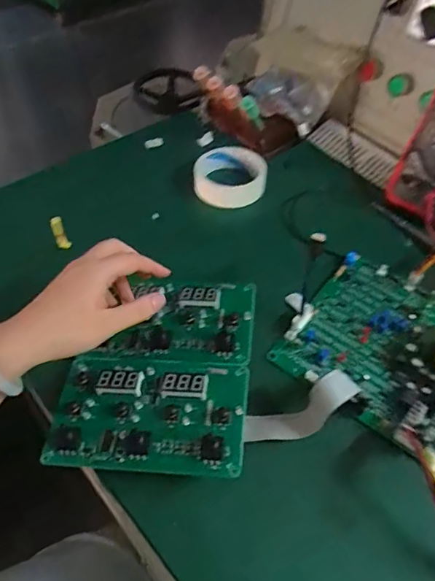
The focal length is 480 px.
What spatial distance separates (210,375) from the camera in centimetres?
42.6

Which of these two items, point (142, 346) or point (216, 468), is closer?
point (216, 468)

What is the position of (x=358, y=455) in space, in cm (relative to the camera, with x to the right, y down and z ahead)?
(12.4, 14.6, 42.1)

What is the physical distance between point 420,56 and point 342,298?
0.33 meters

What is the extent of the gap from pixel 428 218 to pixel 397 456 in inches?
11.47

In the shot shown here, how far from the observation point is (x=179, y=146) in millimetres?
689

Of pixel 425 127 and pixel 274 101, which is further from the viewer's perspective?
pixel 274 101

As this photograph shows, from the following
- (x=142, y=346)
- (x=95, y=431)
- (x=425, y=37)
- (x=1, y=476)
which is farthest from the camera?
(x=1, y=476)

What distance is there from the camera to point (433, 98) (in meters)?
0.55

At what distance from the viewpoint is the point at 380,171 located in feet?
2.10

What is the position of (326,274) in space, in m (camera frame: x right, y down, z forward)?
(0.124, -0.018, 0.541)

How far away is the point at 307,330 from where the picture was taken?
19.21 inches

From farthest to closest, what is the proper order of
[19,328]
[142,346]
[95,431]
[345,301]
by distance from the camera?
[345,301], [142,346], [95,431], [19,328]

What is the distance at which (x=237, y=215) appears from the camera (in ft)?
2.01

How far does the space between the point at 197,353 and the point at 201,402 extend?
0.166 ft

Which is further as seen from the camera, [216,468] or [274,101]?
[274,101]

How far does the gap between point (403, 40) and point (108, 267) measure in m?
0.49

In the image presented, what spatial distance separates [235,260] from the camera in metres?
0.58

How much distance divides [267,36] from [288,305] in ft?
1.55

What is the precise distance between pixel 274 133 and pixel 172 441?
0.46 m

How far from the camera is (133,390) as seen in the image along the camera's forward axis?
0.42 m

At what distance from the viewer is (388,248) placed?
0.57 meters

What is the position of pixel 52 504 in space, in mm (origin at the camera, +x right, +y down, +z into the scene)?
(-309, 400, 888)
